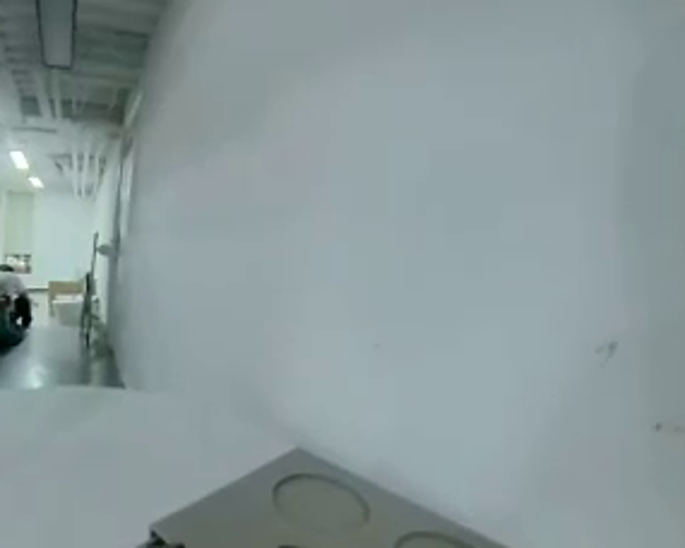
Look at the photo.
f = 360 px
Q1. From where this photo was taken, how far away is the point at (236, 183)?
A1. Looks like 86 centimeters.

Q2. For the point at (467, 433) and the point at (97, 313), whose distance to the camera is larger?
A2. The point at (97, 313), by depth.

Q3. Tell me which of the point at (94, 49) and the point at (364, 325) sits nearer to the lens.
A3. Looks like the point at (364, 325).

Q4. the point at (147, 222) further than 110 centimeters from cam
True or false?
A4. True.

Q5. Checking: how far is the point at (210, 503) from my camera right now?
A5. Close to 22 centimeters.

Q6. If you stretched a string from the point at (97, 313) straight to the point at (467, 433), how long would it be?
A6. It's about 394 centimeters.

Q7. Determine the distance from the point at (364, 325) to the point at (147, 222).
A7. 162 centimeters or so.

